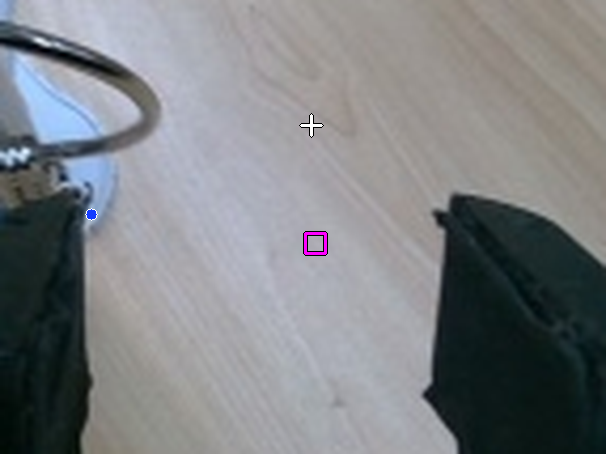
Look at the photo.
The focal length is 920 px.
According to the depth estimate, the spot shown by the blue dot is 31 centimetres from the camera.
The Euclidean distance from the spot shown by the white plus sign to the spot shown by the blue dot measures 9 centimetres.
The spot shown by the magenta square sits 33 centimetres from the camera.
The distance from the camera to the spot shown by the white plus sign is 34 centimetres.
